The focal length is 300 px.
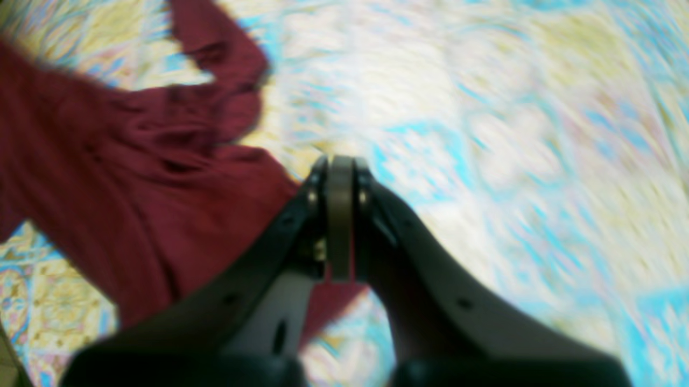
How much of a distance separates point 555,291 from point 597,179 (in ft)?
0.35

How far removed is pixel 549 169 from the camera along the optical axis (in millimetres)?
262

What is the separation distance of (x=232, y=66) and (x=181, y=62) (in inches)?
2.82

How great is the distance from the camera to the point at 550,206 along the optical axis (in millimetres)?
253

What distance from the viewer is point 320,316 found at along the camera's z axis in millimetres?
251

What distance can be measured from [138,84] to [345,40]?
10.12 inches

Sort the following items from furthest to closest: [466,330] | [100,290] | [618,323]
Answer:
[100,290], [618,323], [466,330]

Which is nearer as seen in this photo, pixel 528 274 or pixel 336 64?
pixel 528 274

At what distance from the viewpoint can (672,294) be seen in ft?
0.73

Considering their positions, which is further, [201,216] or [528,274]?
[201,216]

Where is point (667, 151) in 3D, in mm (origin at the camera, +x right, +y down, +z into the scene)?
(283, -37, 254)

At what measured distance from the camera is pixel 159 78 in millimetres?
353

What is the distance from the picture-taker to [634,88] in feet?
0.90

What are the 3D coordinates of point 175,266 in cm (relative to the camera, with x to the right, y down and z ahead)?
(-15.2, 6.6, 26.4)

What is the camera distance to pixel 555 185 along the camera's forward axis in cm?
25.7

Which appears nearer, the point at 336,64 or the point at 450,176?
the point at 450,176

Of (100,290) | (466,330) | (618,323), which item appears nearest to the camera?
(466,330)

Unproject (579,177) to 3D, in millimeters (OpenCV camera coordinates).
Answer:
(206, -14, 256)

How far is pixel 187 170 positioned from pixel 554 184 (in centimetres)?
35.5

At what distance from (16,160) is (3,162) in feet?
0.05

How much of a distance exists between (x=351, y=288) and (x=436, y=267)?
0.655 ft

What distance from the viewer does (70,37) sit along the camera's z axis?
40.5 cm

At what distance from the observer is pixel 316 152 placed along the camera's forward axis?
0.971 ft
